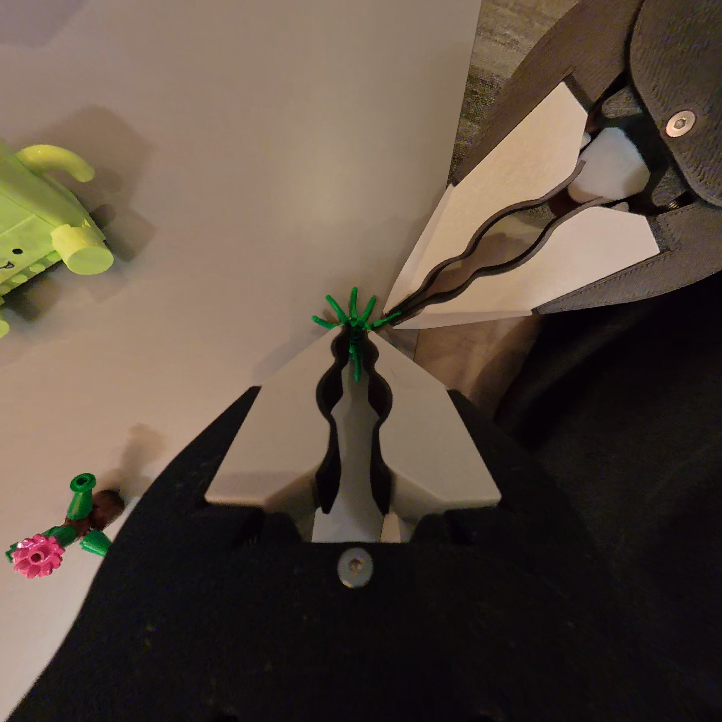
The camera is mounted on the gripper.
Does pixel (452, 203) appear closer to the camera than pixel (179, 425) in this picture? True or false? true
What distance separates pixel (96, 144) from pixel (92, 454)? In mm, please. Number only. 143
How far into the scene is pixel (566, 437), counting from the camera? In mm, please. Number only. 159
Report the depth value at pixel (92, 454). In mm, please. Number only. 141
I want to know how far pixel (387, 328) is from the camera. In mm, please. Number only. 166
